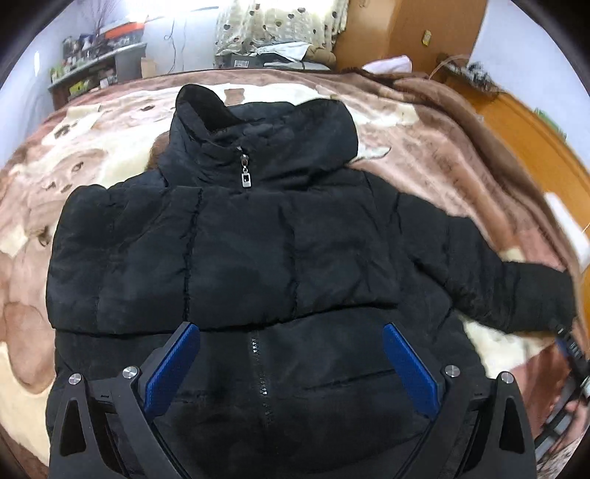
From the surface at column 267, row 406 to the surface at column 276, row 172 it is 252 mm.
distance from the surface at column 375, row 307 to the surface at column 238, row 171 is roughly 222 mm
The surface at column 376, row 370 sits 172 mm from the camera.
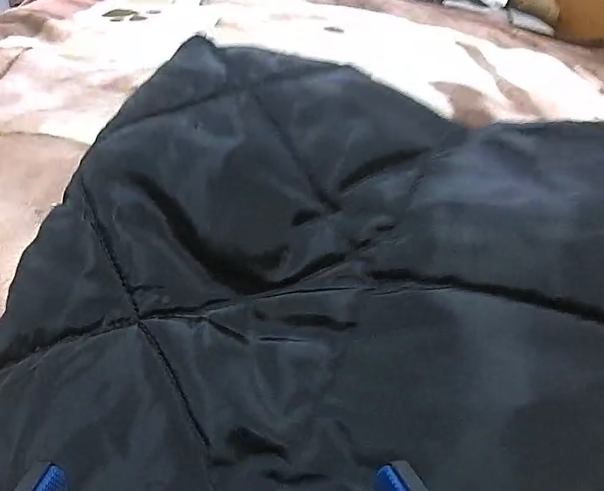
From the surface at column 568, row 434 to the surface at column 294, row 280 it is 117 mm.
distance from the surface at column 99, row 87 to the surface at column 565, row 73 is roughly 870 mm
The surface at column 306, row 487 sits 129 mm from the camera.
